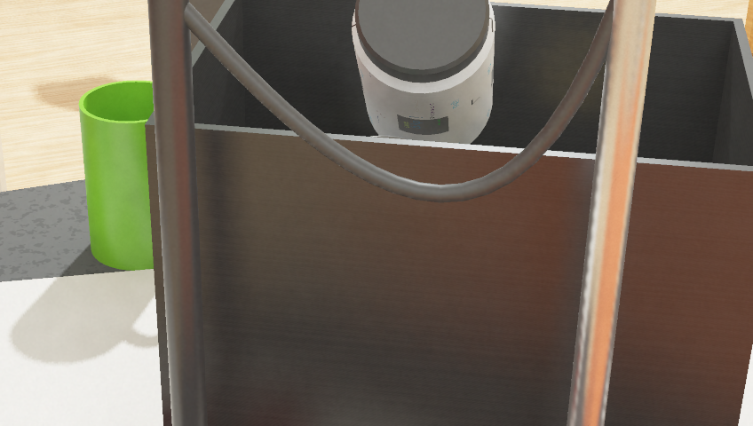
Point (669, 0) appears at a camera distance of 3.89 metres.
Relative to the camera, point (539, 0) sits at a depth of 3.87 metres.
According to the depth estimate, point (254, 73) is 0.62 metres from the camera.
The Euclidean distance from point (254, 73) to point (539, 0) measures 3.33 metres.
